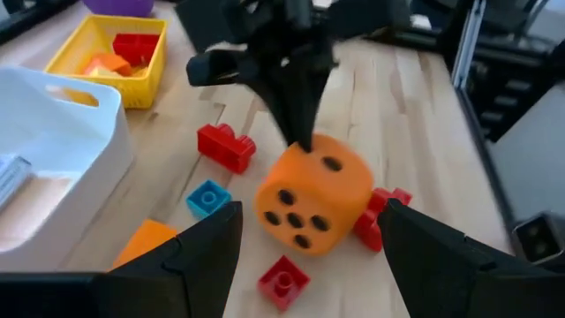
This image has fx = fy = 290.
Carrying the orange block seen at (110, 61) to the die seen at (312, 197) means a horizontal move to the right in the frame.
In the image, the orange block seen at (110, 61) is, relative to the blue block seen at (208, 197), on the left.
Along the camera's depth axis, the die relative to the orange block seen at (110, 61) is closer.
